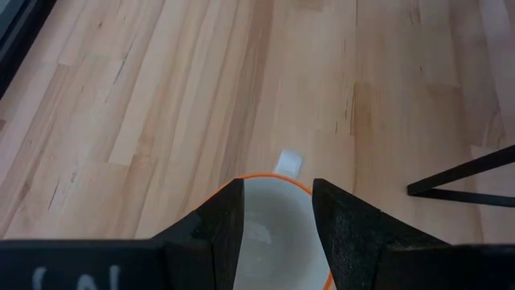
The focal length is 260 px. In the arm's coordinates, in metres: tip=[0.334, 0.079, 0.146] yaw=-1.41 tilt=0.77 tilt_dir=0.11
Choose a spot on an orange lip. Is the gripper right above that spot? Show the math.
Orange lip: at (256, 176)
Going straight down, the gripper lands at: (271, 217)
Gap right in the image ~ -0.010 m
Gap up in the image ~ 0.023 m
Image right, in the arm's axes = (cos(yaw), sin(yaw)) = (cos(-1.41), sin(-1.41)) = (0.160, -0.987)
Image up, in the arm's axes = (-sin(yaw), cos(yaw)) = (0.987, 0.160)
Move = gap right * image right + gap up * image up = -0.010 * (0.160, -0.987) + 0.023 * (0.987, 0.160) = (0.021, 0.014) m
Target = tip + move = (0.334, 0.079) + (0.021, 0.014) = (0.355, 0.093) m
Distance to move = sqrt(0.021**2 + 0.014**2) = 0.025 m
Lined up (within 0.02 m)? 0.025 >= 0.02, so no
